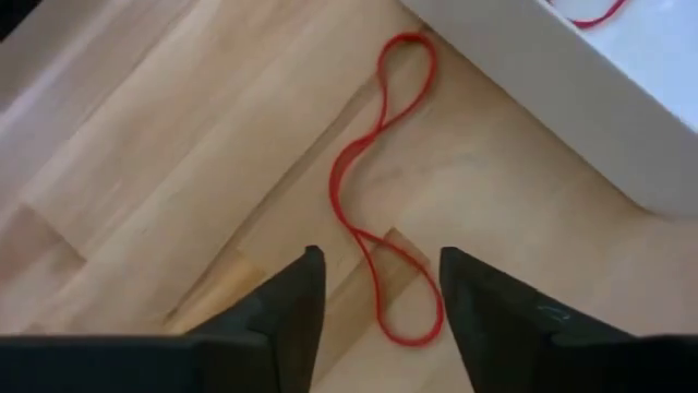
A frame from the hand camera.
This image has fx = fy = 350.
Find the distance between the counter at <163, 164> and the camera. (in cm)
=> 15.6 centimetres from the camera.
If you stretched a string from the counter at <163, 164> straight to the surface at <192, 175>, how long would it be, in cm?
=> Straight line: 1.4 centimetres.
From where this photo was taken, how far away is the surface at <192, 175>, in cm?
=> 15.6 centimetres or so.
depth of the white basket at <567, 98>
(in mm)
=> Roughly 125 millimetres.
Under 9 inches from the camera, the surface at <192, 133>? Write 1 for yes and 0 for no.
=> 1
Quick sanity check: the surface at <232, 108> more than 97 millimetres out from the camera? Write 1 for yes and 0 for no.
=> 1
